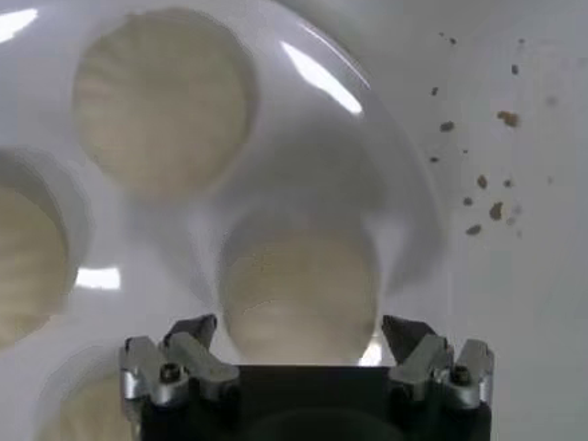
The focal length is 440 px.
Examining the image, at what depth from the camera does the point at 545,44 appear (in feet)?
0.884

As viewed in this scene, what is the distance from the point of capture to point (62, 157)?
217 mm

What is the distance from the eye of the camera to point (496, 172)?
0.270 meters

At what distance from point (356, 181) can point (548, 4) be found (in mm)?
162

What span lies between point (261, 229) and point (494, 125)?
0.155 meters

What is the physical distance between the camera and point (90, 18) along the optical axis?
203mm

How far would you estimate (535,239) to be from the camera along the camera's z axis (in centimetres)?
28.0

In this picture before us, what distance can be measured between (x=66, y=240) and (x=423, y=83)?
0.216 meters

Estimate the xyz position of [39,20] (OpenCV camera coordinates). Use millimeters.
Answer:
(-118, -93, 198)

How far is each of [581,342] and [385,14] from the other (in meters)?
0.245

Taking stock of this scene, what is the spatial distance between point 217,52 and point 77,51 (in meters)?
0.067

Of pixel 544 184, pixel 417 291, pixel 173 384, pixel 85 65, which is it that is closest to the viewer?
pixel 173 384

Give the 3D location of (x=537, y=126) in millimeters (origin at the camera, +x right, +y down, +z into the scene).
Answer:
(150, -58, 273)

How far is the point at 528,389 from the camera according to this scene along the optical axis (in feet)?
0.946

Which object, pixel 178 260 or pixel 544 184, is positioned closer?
pixel 178 260

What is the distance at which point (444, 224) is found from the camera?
0.870 feet

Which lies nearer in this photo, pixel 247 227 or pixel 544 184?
pixel 247 227

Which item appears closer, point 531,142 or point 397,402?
point 397,402

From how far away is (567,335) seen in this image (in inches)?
11.44

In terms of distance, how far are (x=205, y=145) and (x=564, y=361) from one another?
267 millimetres

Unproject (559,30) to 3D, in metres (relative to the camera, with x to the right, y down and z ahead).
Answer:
(0.161, -0.116, 0.270)

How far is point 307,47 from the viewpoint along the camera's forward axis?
224 millimetres

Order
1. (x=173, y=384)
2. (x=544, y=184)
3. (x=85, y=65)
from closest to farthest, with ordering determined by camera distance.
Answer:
(x=173, y=384) < (x=85, y=65) < (x=544, y=184)
